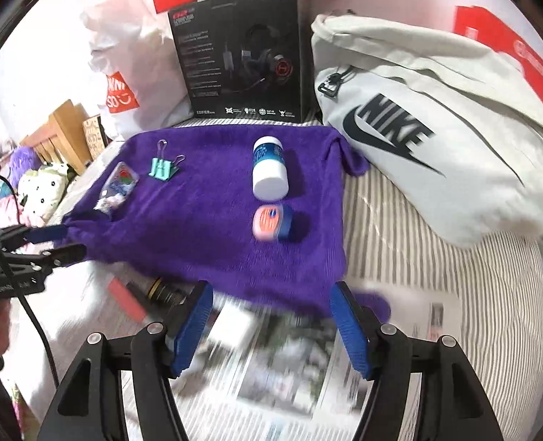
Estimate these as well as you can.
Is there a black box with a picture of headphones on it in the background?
Yes, a black box showing headphones stands at the back.

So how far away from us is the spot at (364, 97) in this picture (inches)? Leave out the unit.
8

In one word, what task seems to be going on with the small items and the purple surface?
Sorting

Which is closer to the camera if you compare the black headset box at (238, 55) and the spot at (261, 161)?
spot at (261, 161)

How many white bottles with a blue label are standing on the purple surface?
There is one white bottle with a blue label.

